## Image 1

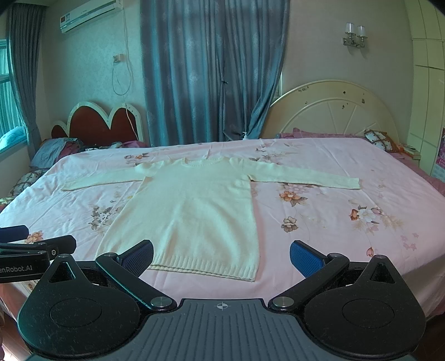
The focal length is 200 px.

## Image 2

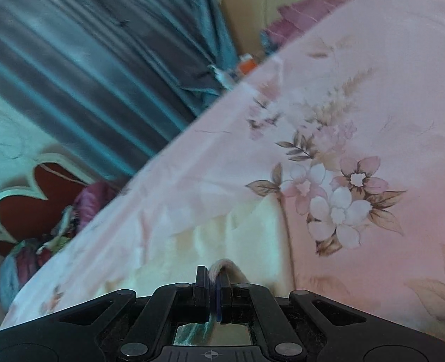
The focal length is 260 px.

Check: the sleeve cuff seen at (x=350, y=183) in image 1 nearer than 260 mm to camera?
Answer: no
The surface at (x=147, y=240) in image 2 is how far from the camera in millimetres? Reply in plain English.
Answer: About 359 mm.
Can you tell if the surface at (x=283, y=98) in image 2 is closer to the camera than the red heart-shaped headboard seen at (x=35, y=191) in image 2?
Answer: yes
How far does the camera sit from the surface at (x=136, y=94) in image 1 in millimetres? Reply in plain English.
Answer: The surface at (x=136, y=94) in image 1 sits about 1859 mm away.
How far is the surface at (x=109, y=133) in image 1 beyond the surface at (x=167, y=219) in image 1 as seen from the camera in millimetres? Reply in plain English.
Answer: Estimated 1517 mm.
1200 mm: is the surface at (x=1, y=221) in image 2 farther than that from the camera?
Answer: yes
